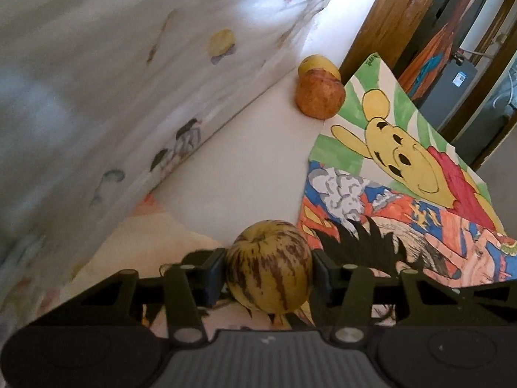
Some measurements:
Suppose a lens blur is added that grows stronger with distance from the camera. Which of the small brown fruit at <318, 94> or the yellow fruit at <269, 258> would be less blurred?
=> the yellow fruit
Would the small brown fruit at <318, 94> need a longer hook than the yellow fruit at <269, 258> to pull it in to the camera?
=> yes
